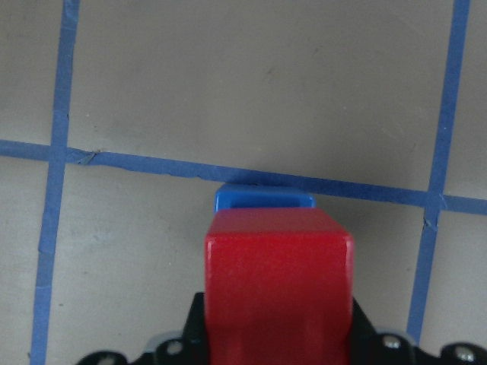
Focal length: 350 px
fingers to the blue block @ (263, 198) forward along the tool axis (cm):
2.0
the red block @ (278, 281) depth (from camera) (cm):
11.7
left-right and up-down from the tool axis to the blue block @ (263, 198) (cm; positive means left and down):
(0.3, -4.8)
